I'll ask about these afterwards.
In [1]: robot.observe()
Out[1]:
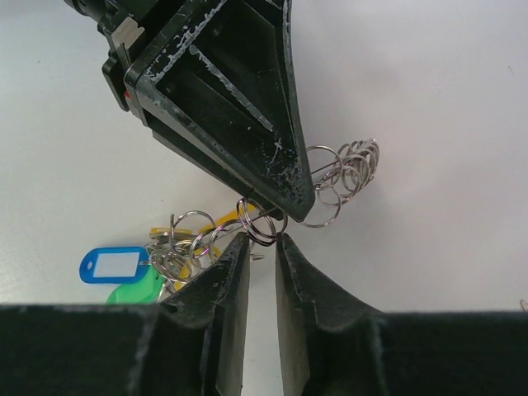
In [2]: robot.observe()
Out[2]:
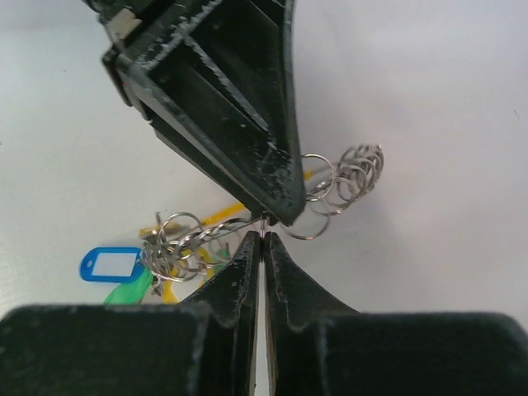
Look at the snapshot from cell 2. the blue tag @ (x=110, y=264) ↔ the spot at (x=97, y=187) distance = 0.055 meters
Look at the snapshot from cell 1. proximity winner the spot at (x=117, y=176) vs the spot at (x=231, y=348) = the spot at (x=231, y=348)
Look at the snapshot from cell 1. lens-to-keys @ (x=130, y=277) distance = 0.220 meters
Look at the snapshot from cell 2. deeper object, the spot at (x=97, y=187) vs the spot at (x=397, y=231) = the spot at (x=397, y=231)
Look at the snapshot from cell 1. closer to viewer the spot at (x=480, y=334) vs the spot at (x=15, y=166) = the spot at (x=480, y=334)
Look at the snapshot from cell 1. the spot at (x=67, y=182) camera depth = 0.231 meters
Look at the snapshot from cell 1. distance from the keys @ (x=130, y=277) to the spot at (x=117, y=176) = 0.068 meters
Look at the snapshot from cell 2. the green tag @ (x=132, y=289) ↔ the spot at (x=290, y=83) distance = 0.160 meters
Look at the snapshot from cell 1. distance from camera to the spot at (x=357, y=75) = 0.325 meters
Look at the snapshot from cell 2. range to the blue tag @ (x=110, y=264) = 0.227 meters
